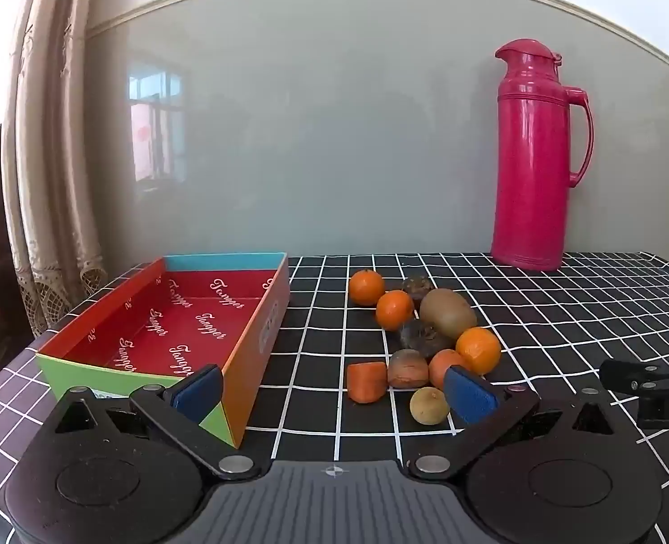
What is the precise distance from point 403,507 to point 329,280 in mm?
422

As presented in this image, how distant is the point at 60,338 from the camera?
0.21m

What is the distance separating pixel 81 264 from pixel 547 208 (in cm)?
85.6

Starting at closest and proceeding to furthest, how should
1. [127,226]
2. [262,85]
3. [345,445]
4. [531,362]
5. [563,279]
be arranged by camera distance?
1. [345,445]
2. [531,362]
3. [563,279]
4. [262,85]
5. [127,226]

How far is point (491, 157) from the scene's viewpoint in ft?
1.76

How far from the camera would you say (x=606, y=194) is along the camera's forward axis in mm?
537

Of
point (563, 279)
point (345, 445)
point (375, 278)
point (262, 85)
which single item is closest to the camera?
point (345, 445)

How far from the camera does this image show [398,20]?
1.524 ft

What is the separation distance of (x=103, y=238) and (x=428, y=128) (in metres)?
0.69

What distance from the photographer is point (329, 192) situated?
57.2 centimetres

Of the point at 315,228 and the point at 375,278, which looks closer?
the point at 375,278

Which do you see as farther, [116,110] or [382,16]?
[116,110]

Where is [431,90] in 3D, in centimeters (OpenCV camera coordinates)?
(16.8, -31.8, 50.6)

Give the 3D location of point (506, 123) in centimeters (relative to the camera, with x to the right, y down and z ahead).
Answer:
(27.5, -24.3, 45.3)

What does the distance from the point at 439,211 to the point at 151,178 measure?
1.798 feet

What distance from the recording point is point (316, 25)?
0.47 metres

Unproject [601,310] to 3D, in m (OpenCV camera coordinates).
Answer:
(0.352, 0.046, 0.338)

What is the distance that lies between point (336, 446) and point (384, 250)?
440mm

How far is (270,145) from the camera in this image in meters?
0.55

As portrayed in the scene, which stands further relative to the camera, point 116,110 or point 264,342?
point 116,110

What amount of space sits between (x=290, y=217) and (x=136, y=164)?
339mm

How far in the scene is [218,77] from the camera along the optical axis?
50.8cm

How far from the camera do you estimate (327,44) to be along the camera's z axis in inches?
19.14
